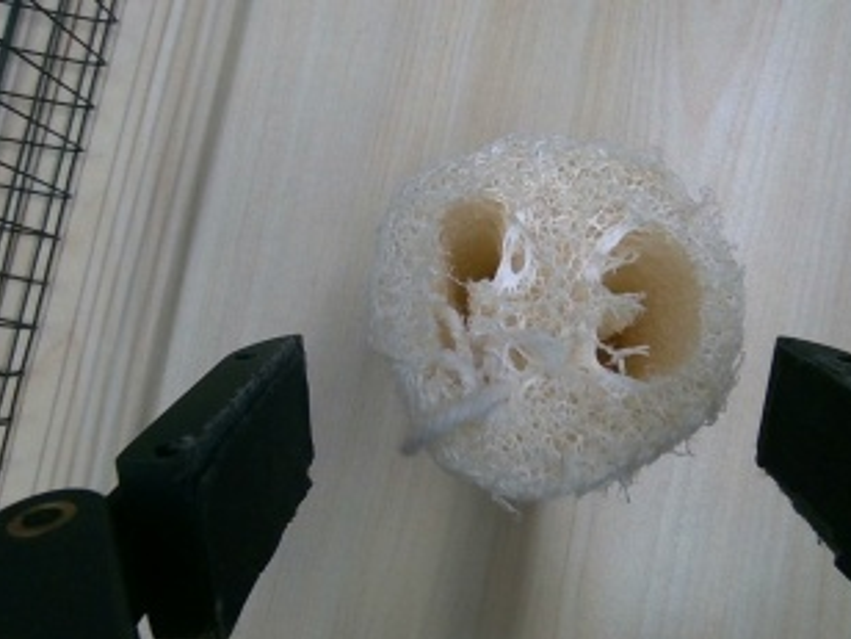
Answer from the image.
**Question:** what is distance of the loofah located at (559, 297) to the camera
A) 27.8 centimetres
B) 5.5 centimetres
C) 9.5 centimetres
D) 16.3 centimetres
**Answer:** C

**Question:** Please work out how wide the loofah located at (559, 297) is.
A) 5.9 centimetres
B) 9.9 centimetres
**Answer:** A

